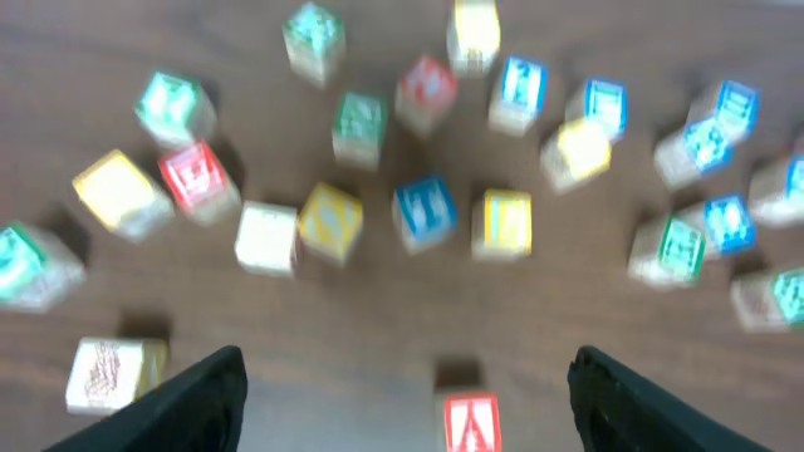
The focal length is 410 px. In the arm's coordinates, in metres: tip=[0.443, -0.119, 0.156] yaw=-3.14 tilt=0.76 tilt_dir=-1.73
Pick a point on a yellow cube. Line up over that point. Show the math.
Yellow cube: at (331, 219)
Spot straight below the gripper: (362, 356)
Error right in the image: about -0.023 m
Error up in the image: about 0.076 m
Image right, in the arm's axes = (cos(yaw), sin(yaw)) = (cos(-3.14), sin(-3.14)) = (-1.000, -0.002)
Image up, in the arm's axes = (-sin(yaw), cos(yaw)) = (0.002, -1.000)
Move = error right * image right + error up * image up = -0.023 * (-1.000, -0.002) + 0.076 * (0.002, -1.000) = (0.023, -0.076) m
Target = tip + move = (0.443, -0.119) + (0.023, -0.076) = (0.466, -0.195) m
Distance to move = sqrt(0.023^2 + (-0.076)^2) = 0.079 m
Lined up before moving (within 0.02 m)? 0.079 >= 0.02, so no
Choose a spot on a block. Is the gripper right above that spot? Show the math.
Block: at (130, 205)
Spot straight below the gripper: (362, 356)
Error right in the image: about -0.133 m
Error up in the image: about 0.079 m
Image right, in the arm's axes = (cos(yaw), sin(yaw)) = (cos(-3.14), sin(-3.14)) = (-1.000, -0.002)
Image up, in the arm's axes = (-sin(yaw), cos(yaw)) = (0.002, -1.000)
Move = error right * image right + error up * image up = -0.133 * (-1.000, -0.002) + 0.079 * (0.002, -1.000) = (0.133, -0.079) m
Target = tip + move = (0.443, -0.119) + (0.133, -0.079) = (0.576, -0.198) m
Distance to move = sqrt(0.133^2 + (-0.079)^2) = 0.155 m
Lined up (within 0.02 m)? 0.155 >= 0.02, so no
